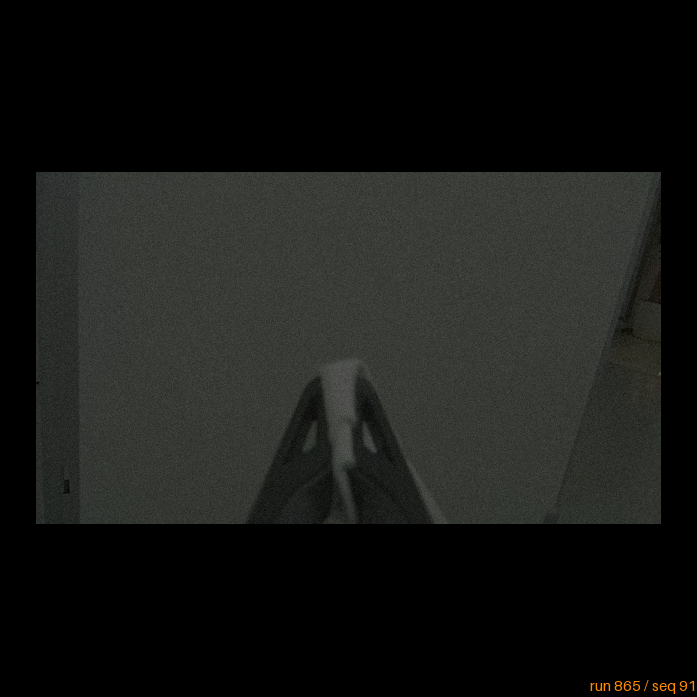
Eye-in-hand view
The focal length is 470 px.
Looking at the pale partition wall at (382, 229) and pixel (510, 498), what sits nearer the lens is the pale partition wall at (382, 229).
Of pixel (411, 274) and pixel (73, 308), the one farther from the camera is pixel (411, 274).
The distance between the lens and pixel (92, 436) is 48.6 centimeters.
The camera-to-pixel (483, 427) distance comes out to 85.6 centimeters.
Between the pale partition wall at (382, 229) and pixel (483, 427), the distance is 42.6 centimeters.
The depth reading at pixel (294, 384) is 61.0 centimeters.
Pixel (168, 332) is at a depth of 50.4 centimeters.
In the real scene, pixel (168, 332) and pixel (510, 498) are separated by 78.0 centimeters, point to point.
